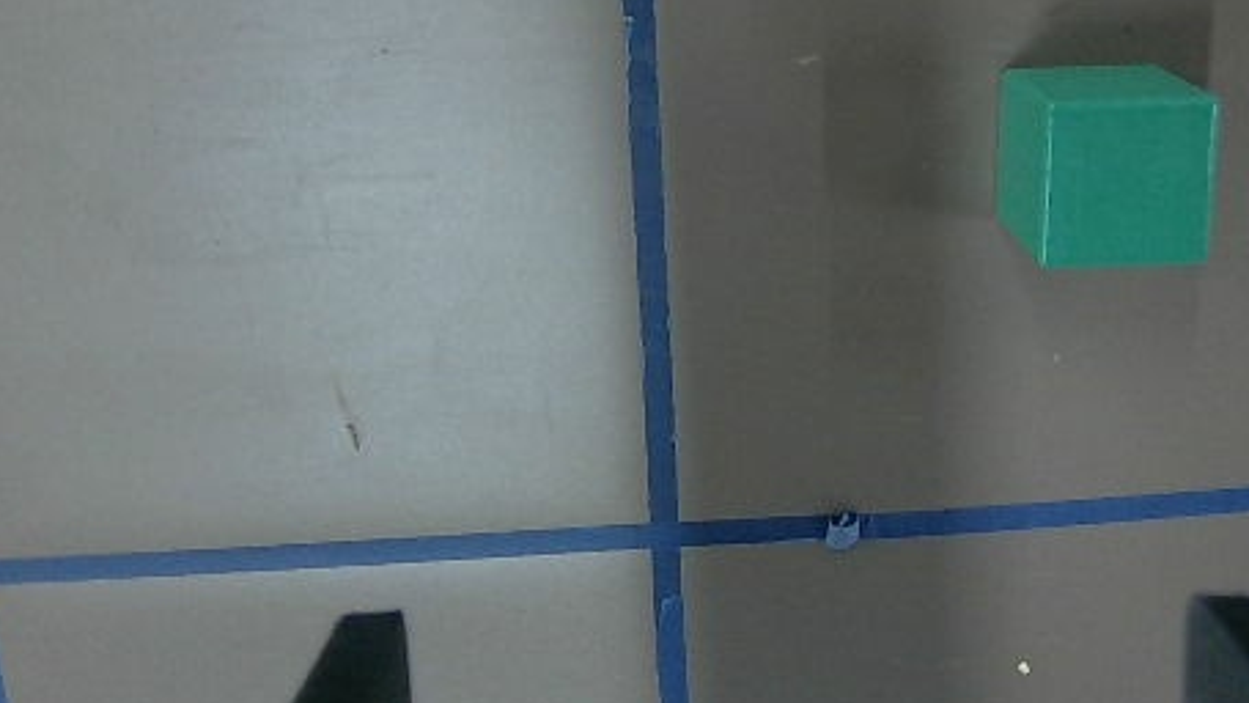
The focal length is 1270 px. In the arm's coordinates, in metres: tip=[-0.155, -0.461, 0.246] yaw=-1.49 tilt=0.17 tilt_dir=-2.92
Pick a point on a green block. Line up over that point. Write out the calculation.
Green block: pixel (1104, 166)
Going straight down, the gripper lands at: (706, 137)
Offset right in the image ≈ 0.113 m
Offset up in the image ≈ 0.000 m
Image right, in the arm's axes = (cos(yaw), sin(yaw)) = (cos(-1.49), sin(-1.49)) = (0.081, -0.997)
Image up, in the arm's axes = (-sin(yaw), cos(yaw)) = (0.997, 0.081)
Move = offset right × image right + offset up × image up = 0.113 × (0.081, -0.997) + 0.000 × (0.997, 0.081) = (0.009, -0.113) m
Goal = tip + move = (-0.155, -0.461) + (0.009, -0.113) = (-0.146, -0.574) m
Length of the move = √(0.009² + (-0.113)²) = 0.113 m
Lined up before moving (within 0.02 m)? 0.113 ≥ 0.02, so no
